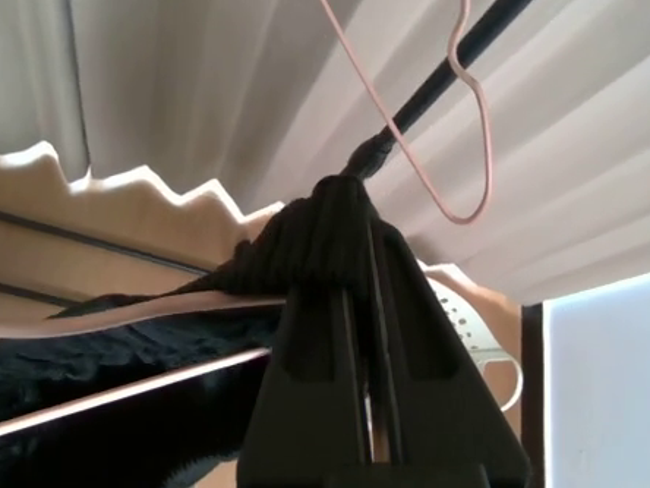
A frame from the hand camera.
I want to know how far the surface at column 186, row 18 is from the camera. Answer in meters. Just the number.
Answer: 0.758
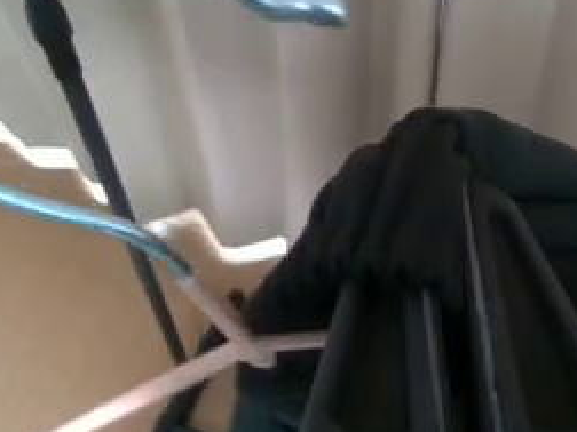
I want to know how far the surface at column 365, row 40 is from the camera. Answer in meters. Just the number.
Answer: 0.926
